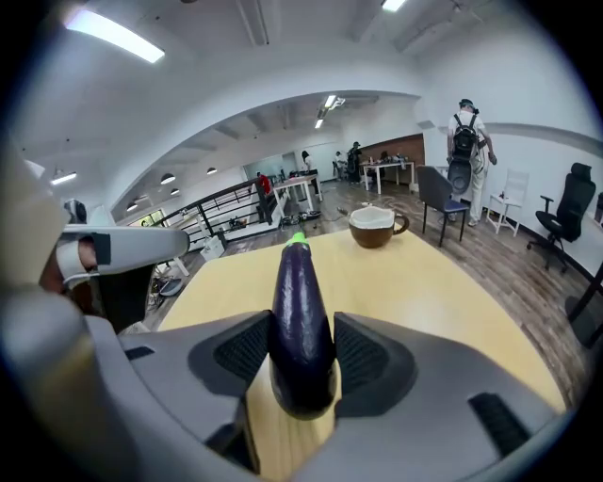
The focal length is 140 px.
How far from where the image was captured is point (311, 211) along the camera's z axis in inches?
115.31

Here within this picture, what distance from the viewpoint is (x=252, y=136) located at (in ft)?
17.287

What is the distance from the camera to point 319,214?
2819mm

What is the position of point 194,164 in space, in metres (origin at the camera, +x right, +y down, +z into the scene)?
(-5.199, -3.650, 5.275)

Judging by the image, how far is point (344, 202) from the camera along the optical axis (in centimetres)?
343.1

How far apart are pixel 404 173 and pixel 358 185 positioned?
171.5 cm

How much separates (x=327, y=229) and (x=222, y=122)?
2.700m

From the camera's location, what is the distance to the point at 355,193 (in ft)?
13.281

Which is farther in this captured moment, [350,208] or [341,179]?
[341,179]

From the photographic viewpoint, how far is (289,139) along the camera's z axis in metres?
5.526

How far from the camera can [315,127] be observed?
17.468ft

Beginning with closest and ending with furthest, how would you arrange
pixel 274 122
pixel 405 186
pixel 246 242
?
pixel 246 242
pixel 405 186
pixel 274 122

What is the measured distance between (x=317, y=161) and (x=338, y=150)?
119.2 cm

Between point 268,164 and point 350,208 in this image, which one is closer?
point 350,208

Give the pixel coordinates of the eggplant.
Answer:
(302, 320)

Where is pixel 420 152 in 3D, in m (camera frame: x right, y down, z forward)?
(3.106, -2.344, 2.775)

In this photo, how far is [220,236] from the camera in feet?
8.384

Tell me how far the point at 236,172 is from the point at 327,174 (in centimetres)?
419.2
